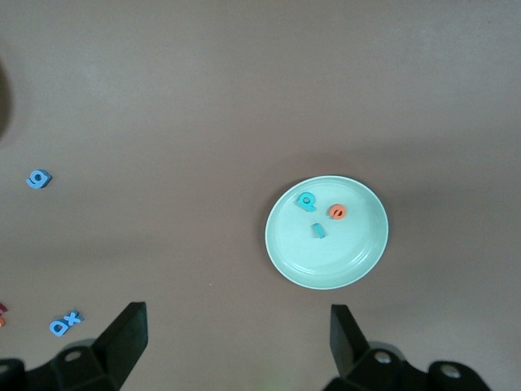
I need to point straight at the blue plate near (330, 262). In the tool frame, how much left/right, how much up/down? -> right 13.1 centimeters, down 9.7 centimeters
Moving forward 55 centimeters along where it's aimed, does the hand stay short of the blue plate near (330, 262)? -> no
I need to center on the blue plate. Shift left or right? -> right
